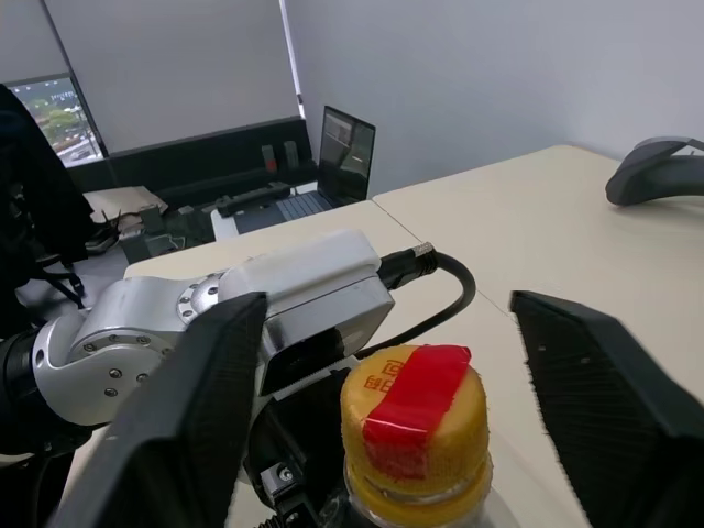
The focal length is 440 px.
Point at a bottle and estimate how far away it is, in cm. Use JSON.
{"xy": [419, 468], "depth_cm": 7.9}
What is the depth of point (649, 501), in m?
0.065
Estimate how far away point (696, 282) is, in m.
0.409
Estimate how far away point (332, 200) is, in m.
1.005
